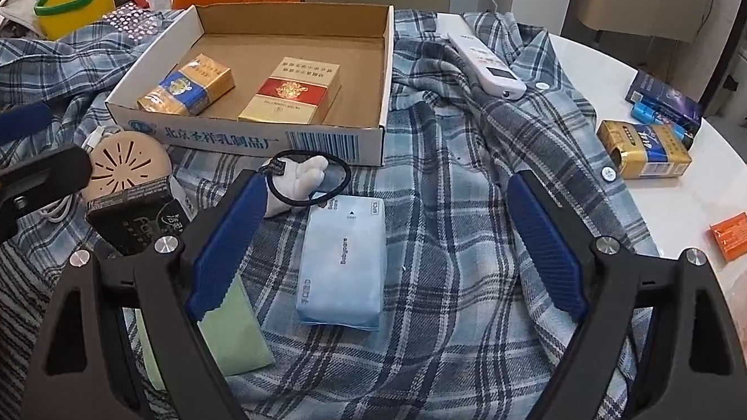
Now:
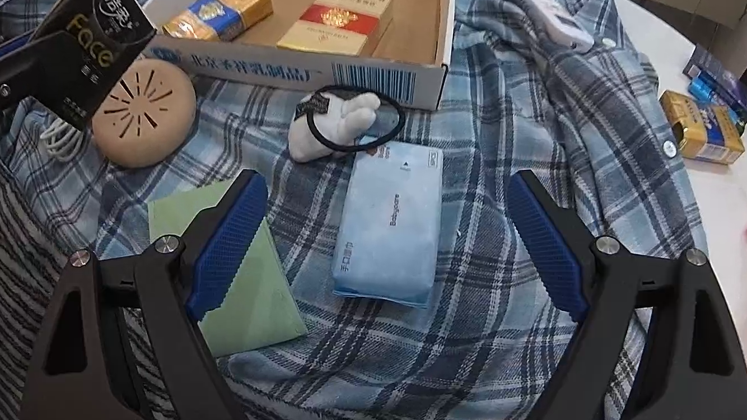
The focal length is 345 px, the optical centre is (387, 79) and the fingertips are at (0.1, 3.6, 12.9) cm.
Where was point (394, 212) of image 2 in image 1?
[343, 253]
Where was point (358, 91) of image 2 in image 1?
[310, 154]
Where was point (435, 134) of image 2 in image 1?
[380, 186]
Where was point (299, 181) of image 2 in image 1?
[264, 234]
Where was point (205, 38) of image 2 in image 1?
[176, 112]
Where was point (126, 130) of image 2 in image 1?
[112, 193]
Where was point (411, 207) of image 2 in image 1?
[358, 248]
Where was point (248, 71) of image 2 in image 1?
[215, 142]
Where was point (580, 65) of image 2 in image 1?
[510, 112]
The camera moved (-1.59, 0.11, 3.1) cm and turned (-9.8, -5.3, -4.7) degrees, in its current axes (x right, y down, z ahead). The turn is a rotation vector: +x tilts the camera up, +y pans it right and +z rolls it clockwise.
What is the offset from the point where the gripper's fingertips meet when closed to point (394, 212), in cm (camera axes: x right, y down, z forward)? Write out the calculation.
Match in image 1: (343, 253)
Lens distortion: too large to triangulate
Depth: about 14.1 cm
Right of the camera: about 0.3 cm
Down from the camera: about 5.7 cm
From the fingertips = (right, down, depth) - fingertips = (0.3, 5.7, 14.1) - (0.1, 3.6, 12.9) = (0.2, 2.1, 1.2) cm
Would closing now pinch that exact spot? no
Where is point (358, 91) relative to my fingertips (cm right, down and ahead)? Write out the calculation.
Match in image 1: (310, 154)
Lens distortion: too large to triangulate
Depth: about 20.6 cm
Right of the camera = (x - centre x) * depth / focal length = (358 - 387) * 20.6 / 345 = -1.7 cm
Down from the camera = (y - centre y) * depth / focal length = (91 - 79) * 20.6 / 345 = 0.7 cm
From the fingertips = (right, down, depth) - fingertips = (-1.7, 0.7, 20.6) - (0.1, 3.6, 12.9) = (-1.8, -2.9, 7.7) cm
Would closing now pinch that exact spot? no
